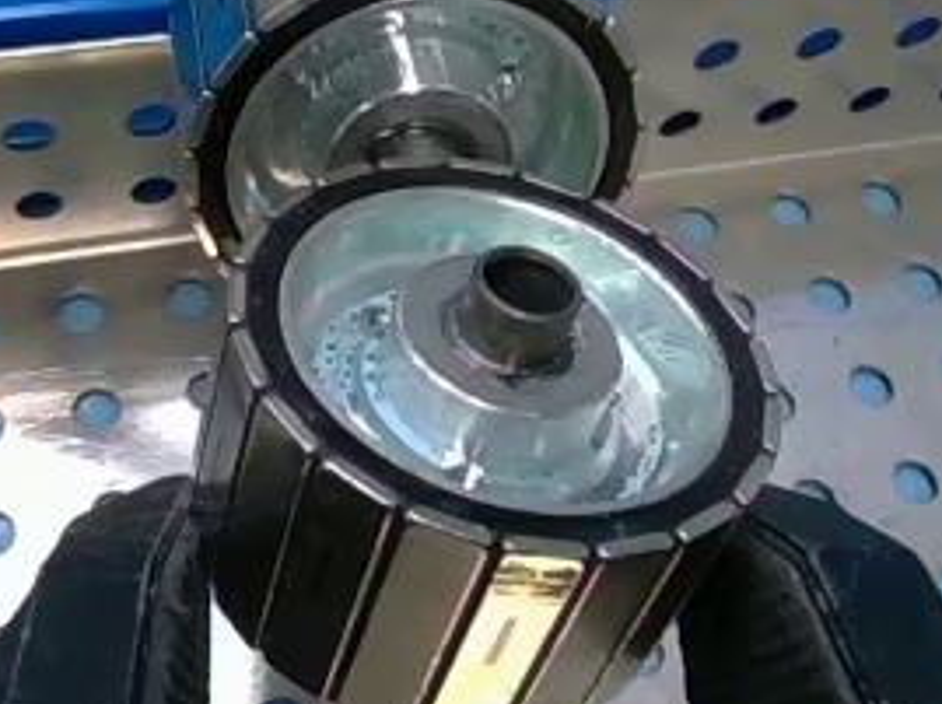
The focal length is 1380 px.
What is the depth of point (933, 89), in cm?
19.3
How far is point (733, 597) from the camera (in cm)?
8.6
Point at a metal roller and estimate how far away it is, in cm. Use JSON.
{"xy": [492, 429], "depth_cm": 8.4}
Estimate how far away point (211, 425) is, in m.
0.094
